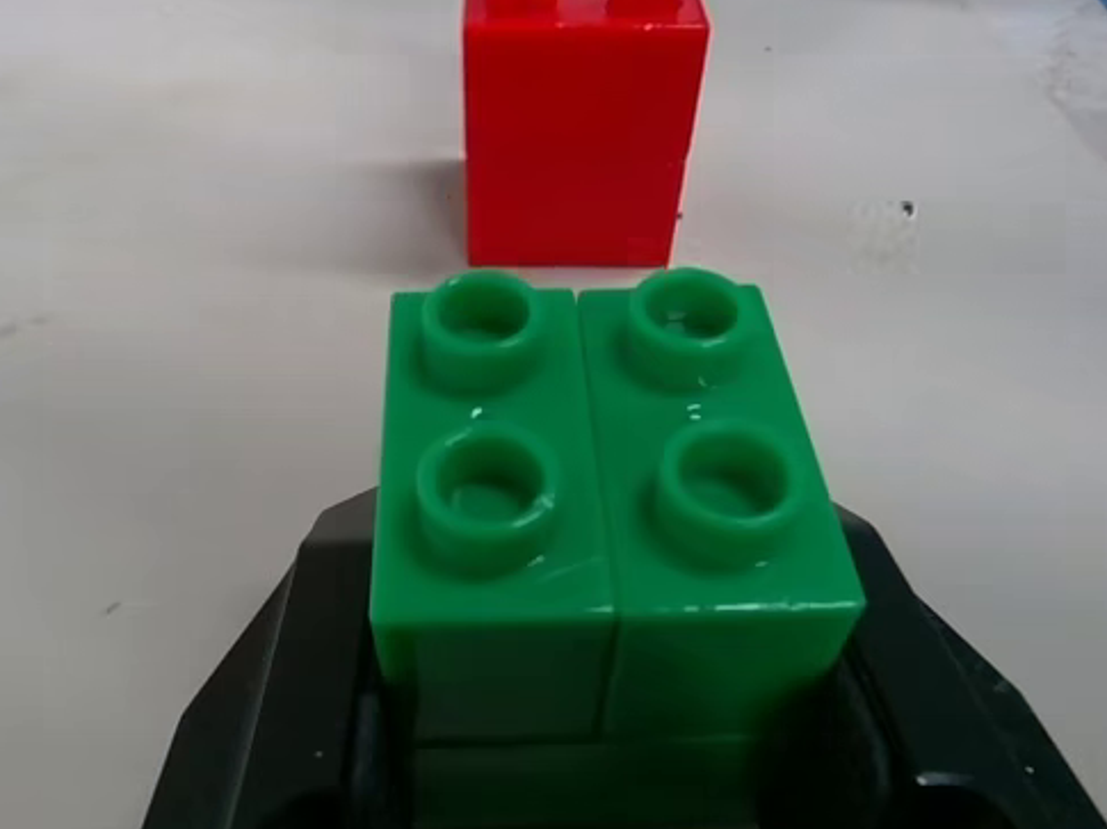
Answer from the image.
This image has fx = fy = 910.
**How wide is the green cube @ (x=738, y=588), so I know how far to open the claw in cm?**
1.7

**What's the end-to-end length of the green cube @ (x=738, y=588) in cm?**
3.8

**Which object has the greater depth, the green cube @ (x=738, y=588) or the red cube @ (x=585, y=28)?**
red cube

